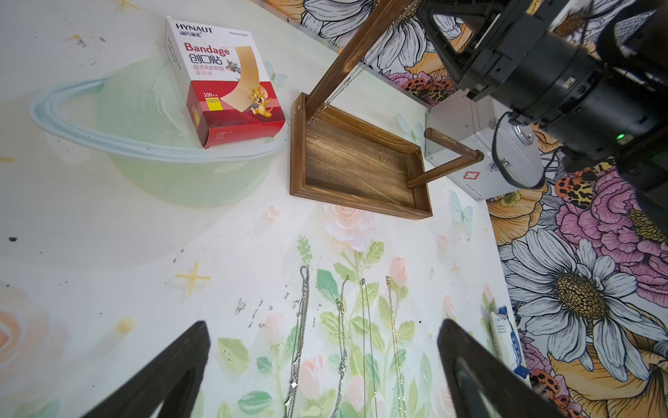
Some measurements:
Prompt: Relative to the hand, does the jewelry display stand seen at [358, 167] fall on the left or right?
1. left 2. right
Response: 2.

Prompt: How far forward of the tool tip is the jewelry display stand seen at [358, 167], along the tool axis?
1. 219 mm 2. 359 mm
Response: 2.

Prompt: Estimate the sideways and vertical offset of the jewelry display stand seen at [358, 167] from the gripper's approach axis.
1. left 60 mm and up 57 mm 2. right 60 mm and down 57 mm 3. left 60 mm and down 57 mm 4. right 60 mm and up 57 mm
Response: 2.

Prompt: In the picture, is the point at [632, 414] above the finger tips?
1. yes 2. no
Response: 2.

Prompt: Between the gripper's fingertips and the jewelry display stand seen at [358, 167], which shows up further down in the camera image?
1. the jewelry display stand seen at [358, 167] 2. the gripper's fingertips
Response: 2.

